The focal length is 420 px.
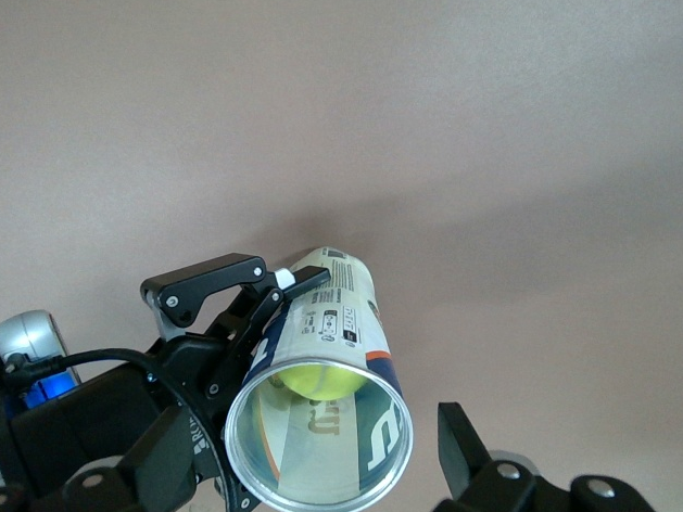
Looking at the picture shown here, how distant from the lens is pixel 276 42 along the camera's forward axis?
0.343 m

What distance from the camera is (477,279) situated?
384 mm

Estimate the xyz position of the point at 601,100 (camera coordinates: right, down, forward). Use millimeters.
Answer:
(208, -125, 334)

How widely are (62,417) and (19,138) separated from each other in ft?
1.003

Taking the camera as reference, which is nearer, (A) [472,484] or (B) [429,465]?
(A) [472,484]

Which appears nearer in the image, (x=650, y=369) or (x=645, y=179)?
(x=645, y=179)

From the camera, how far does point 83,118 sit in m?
0.372

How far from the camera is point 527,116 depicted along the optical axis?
0.343 m

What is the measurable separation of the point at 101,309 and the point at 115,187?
129 mm

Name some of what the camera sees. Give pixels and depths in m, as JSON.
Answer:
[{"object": "can", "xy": [340, 311], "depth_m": 0.243}, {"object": "yellow tennis ball", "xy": [318, 380], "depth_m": 0.249}]

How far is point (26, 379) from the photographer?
244mm

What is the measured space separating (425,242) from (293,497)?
0.239 meters

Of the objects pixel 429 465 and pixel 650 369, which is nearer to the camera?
pixel 650 369

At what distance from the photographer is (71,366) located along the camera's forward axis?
9.74 inches

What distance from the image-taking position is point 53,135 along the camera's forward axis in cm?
37.8

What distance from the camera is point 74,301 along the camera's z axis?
424 mm

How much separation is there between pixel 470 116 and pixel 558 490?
0.997 feet

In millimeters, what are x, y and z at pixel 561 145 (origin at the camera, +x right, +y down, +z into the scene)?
(183, -92, 347)
